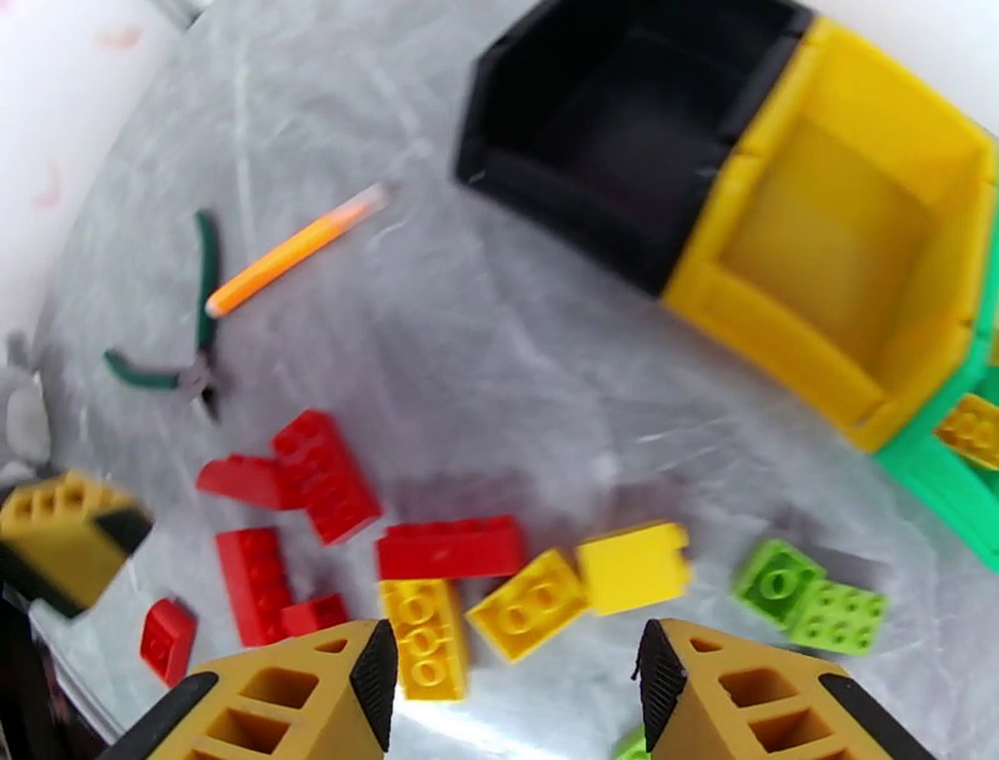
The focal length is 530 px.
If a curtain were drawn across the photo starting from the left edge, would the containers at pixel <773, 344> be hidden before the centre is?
no
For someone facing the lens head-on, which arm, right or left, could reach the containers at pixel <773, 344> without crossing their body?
left
